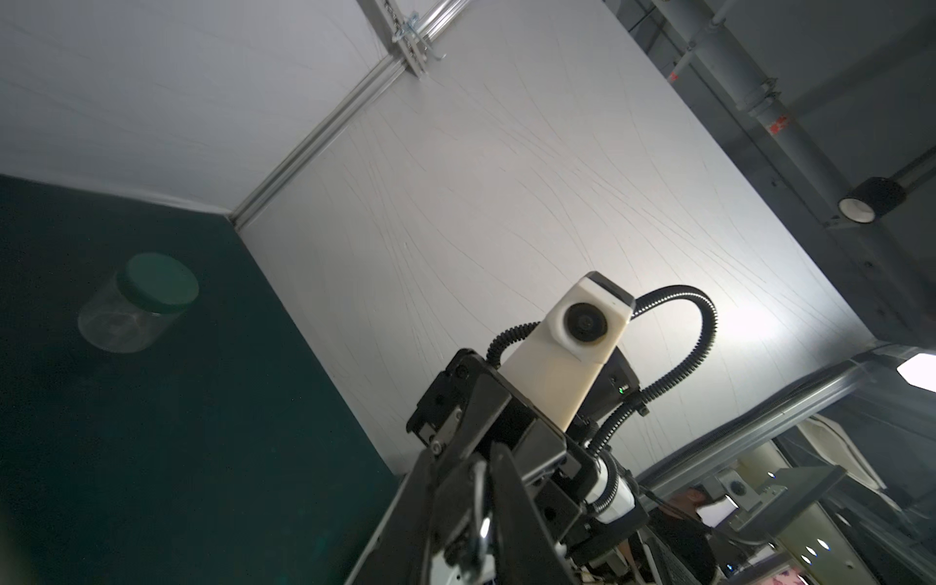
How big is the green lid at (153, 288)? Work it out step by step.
Physical size ≈ 7.6 cm
Endpoints: (136, 306), (179, 262)
Size in pixels = √((179 - 136)² + (306 - 262)²) = 62 px
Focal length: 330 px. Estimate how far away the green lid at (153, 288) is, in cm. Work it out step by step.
Distance from the camera = focal length · physical size / size in pixels = 330 · 7.6 / 62 = 40.5 cm
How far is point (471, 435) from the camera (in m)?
0.152
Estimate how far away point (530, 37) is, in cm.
71.3
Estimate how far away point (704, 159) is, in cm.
65.2
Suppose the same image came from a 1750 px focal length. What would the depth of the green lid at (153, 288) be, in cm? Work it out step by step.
Distance from the camera = focal length · physical size / size in pixels = 1750 · 7.6 / 62 = 214.5 cm
